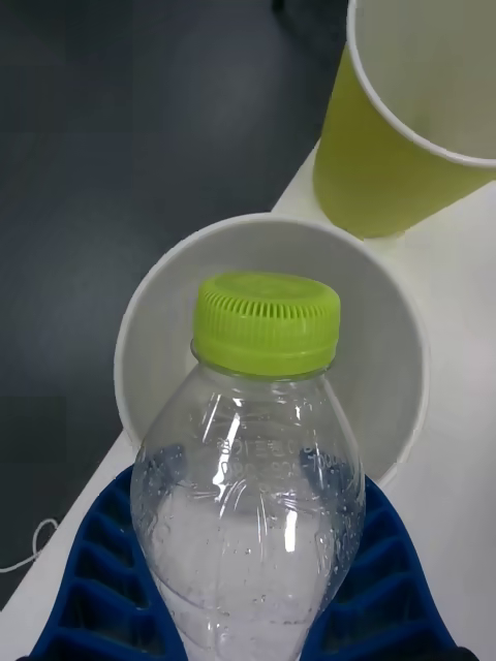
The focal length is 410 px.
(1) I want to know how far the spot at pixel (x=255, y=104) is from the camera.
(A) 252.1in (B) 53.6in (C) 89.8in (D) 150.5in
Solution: (B)
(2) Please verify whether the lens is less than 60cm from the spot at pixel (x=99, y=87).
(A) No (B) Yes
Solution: (A)
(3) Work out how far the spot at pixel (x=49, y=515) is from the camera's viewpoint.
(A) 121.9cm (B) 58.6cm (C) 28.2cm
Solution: (A)
